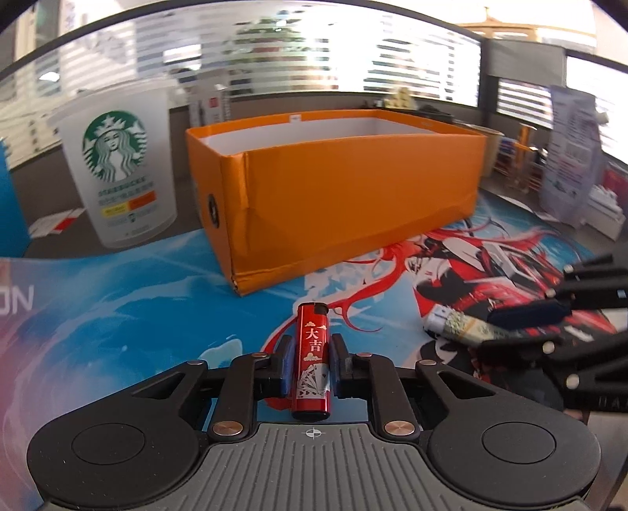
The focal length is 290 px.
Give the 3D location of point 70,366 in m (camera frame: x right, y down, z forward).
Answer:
(-0.175, 0.068, 0.147)

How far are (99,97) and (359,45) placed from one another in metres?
0.496

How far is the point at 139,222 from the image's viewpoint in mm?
277

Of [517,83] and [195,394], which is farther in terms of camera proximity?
[517,83]

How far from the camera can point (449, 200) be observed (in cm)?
27.2

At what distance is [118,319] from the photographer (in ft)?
0.620

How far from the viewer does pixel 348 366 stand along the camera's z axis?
98mm

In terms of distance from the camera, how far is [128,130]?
21.8 centimetres

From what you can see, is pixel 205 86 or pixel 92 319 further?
pixel 205 86

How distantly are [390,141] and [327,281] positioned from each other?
0.117 m

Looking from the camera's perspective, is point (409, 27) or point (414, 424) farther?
point (409, 27)

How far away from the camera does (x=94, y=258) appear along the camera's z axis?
25.4 centimetres

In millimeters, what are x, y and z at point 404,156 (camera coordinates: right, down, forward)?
(71, -91, 211)

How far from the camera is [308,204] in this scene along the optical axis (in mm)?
192

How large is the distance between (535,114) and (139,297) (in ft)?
2.767

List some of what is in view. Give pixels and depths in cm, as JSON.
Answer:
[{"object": "orange box", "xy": [345, 185], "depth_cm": 19.8}, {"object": "red lighter", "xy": [312, 354], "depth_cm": 12.3}]

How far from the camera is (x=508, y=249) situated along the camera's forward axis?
0.264 m

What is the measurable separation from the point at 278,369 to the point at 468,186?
0.290 m
